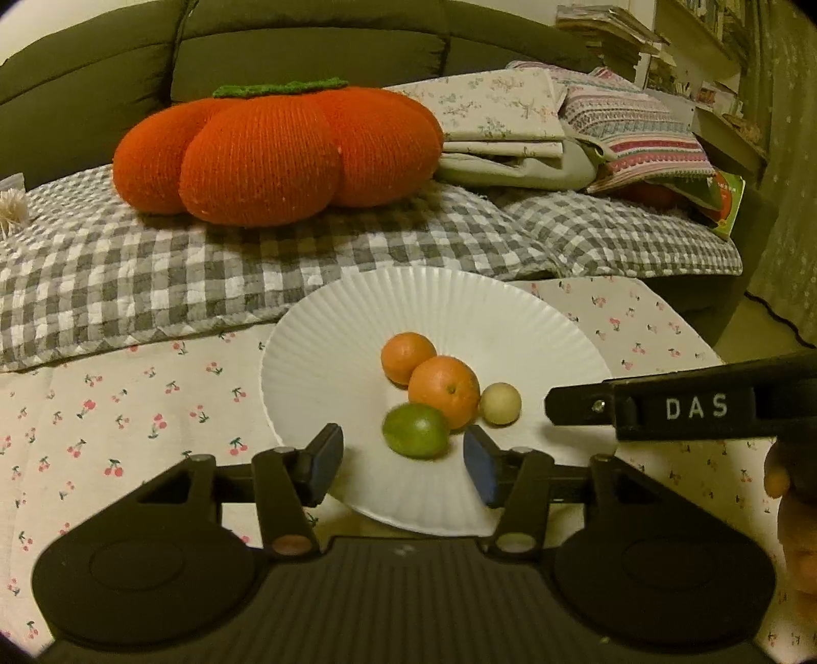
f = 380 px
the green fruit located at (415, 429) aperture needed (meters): 0.035
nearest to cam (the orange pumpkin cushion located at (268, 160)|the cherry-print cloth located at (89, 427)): cherry-print cloth
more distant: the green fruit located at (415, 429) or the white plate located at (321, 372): white plate
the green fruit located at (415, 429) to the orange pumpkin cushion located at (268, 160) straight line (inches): 8.2
